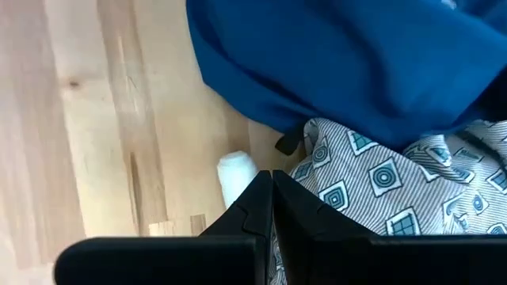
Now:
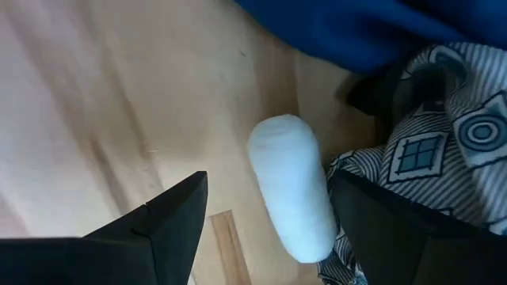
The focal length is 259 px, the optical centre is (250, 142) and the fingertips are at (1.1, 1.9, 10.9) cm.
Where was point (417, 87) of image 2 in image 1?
[312, 141]
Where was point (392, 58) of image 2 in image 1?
[294, 124]
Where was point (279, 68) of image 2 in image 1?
[239, 126]
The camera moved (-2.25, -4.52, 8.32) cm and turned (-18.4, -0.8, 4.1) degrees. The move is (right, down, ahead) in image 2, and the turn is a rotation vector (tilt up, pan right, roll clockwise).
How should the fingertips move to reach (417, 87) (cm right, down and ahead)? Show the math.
Same point in image 1: (312, 141)
Lens distortion: small
With the camera's turn undone = (312, 141) rotated by (18.4, 0.8, -4.1) degrees = (316, 50)
Parallax in x = 316 - 417 = -101 px
Pixels from centre = 316 - 250 = 66 px
Depth = (focal length · move right - pixels from centre · move ahead) / parallax = (259 · (-2.25) - 66 · 8.32) / (-101) = (-582.75 - 549.12) / (-101) = -1131.87 / (-101) = 11.2 cm
Right of the camera = (x - centre x) · depth / focal length = (417 - 250) · 11.2 / 259 = 7.2 cm
Down from the camera = (y - centre y) · depth / focal length = (87 - 142) · 11.2 / 259 = -2.4 cm
From the fingertips = (right, down, depth) - fingertips = (7.2, -2.4, 11.2) - (1.1, 1.9, 10.9) = (6.1, -4.3, 0.3) cm
Between the fingers? no
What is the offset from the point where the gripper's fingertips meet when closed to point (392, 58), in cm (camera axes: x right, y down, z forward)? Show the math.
Same point in image 1: (294, 124)
Lens distortion: small
With the camera's turn undone = (294, 124) rotated by (18.4, 0.8, -4.1) degrees = (297, 32)
Parallax in x = 297 - 392 = -95 px
Pixels from centre = 297 - 250 = 47 px
Depth = (focal length · move right - pixels from centre · move ahead) / parallax = (259 · (-2.25) - 47 · 8.32) / (-95) = (-582.75 - 391.04) / (-95) = -973.79 / (-95) = 10.3 cm
Right of the camera = (x - centre x) · depth / focal length = (392 - 250) · 10.3 / 259 = 5.6 cm
Down from the camera = (y - centre y) · depth / focal length = (58 - 142) · 10.3 / 259 = -3.3 cm
From the fingertips = (right, down, depth) - fingertips = (5.6, -3.3, 10.3) - (1.1, 1.9, 10.9) = (4.5, -5.2, -0.6) cm
Between the fingers? no
